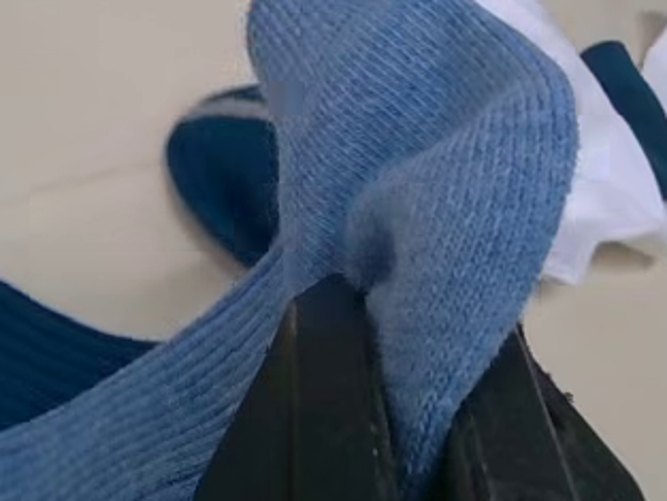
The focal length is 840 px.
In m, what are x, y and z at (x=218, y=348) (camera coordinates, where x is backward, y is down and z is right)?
(-0.112, 0.013, -0.015)

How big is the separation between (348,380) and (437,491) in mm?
11

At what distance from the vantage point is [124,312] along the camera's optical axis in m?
0.18

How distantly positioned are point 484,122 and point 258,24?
0.05 metres

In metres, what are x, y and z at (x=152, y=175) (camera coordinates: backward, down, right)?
(-0.209, -0.018, -0.045)

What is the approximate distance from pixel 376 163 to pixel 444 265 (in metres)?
0.03

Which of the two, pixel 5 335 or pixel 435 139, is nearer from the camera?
pixel 435 139

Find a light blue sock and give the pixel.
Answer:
(442,122)

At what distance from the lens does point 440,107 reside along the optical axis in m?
0.10

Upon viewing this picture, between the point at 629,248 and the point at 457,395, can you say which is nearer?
the point at 457,395

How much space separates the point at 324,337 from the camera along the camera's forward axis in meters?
0.07

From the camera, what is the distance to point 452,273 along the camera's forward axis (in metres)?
0.07

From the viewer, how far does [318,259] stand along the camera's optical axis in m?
0.10

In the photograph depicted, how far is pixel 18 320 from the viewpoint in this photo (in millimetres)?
162

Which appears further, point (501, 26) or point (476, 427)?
point (501, 26)

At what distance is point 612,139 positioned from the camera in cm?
29.3

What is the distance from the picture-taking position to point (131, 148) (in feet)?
0.70
